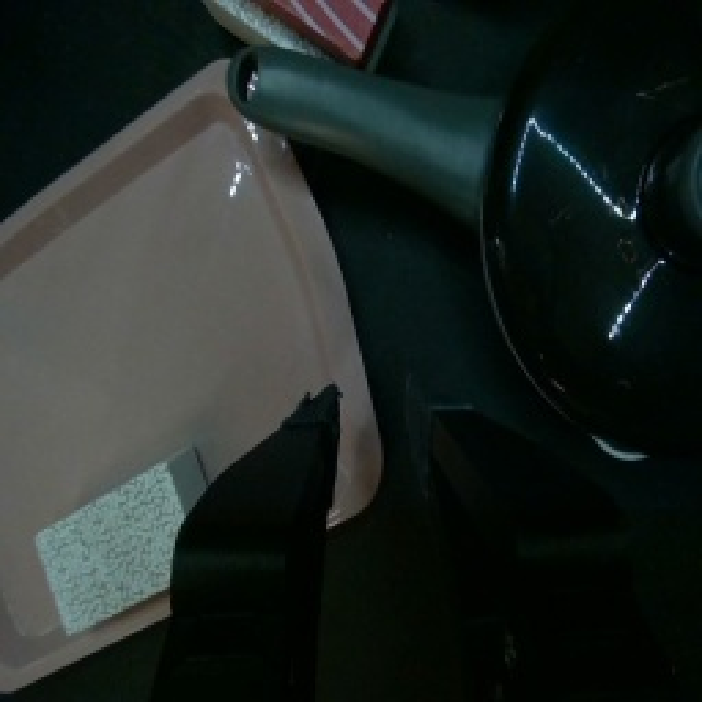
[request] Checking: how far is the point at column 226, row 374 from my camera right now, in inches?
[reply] 8.0 in
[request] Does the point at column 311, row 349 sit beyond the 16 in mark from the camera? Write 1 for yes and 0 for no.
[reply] 0
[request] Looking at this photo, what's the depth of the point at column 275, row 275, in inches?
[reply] 7.8 in
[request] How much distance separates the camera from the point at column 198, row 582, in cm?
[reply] 7.0 cm
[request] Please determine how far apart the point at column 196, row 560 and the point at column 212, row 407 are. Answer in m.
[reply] 0.141 m
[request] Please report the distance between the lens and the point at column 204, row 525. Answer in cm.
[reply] 7.3 cm
